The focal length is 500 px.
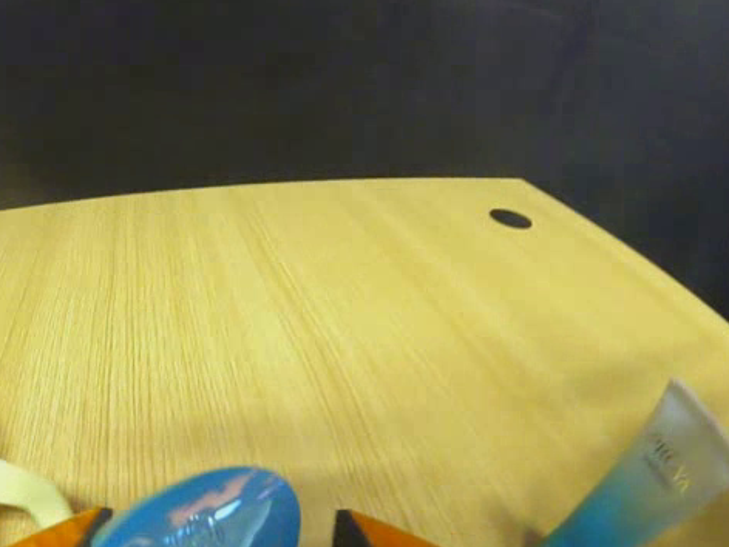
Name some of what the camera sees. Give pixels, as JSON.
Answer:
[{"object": "wooden table", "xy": [229, 332]}]

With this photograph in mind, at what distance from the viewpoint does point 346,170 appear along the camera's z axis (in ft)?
1.954

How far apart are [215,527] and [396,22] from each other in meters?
0.567

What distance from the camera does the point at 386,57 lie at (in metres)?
0.522

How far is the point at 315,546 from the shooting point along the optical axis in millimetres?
204

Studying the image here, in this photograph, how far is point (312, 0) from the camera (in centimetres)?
44.9

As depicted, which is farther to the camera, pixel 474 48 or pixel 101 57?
pixel 474 48

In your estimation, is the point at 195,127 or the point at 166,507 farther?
the point at 195,127

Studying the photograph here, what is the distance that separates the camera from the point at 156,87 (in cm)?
44.2

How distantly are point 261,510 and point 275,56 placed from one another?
49.9 centimetres

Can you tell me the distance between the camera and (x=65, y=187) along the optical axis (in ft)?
1.524

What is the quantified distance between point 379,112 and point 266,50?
0.158 meters

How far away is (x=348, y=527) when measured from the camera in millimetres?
140

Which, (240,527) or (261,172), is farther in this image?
(261,172)

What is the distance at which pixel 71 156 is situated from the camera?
1.472 feet

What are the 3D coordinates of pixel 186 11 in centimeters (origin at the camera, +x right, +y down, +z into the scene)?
(-15.4, -30.2, 40.6)

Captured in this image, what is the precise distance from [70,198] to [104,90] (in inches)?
5.84

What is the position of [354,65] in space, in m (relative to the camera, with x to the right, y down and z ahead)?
(0.003, -0.263, 0.514)
